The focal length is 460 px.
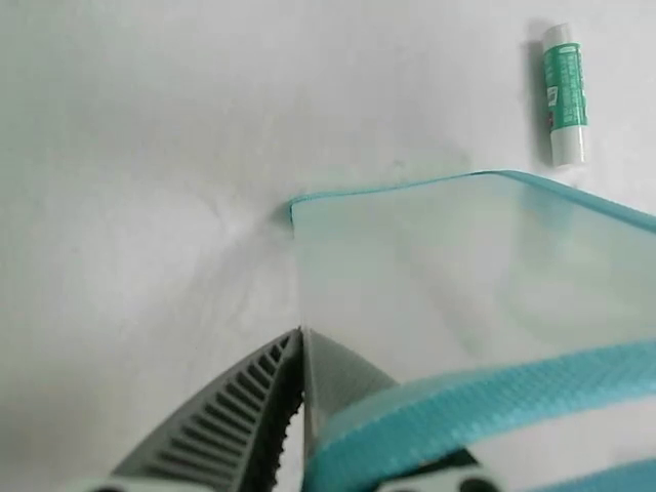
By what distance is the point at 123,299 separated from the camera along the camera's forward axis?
26.8 cm

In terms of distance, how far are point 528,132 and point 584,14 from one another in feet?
0.27

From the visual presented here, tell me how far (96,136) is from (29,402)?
0.515ft

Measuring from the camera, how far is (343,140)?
0.909 feet

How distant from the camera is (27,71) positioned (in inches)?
10.62

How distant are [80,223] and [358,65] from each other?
7.39 inches

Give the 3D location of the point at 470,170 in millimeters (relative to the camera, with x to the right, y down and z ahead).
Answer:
(86, -46, 280)

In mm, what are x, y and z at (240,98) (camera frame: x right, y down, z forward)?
(-52, -88, 275)

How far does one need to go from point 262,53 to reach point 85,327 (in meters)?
0.19

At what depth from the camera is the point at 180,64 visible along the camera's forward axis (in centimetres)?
27.4

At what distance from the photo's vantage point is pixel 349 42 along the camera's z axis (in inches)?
10.99

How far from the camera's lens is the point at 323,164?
10.87 inches

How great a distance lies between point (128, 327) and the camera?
0.880 ft

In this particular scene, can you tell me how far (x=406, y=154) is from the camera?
0.28 meters

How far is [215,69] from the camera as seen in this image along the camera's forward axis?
27.5 cm

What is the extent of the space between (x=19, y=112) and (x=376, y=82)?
0.686 ft

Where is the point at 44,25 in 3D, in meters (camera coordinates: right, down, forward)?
(-0.167, -0.130, 0.271)

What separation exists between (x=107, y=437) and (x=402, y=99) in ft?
0.86
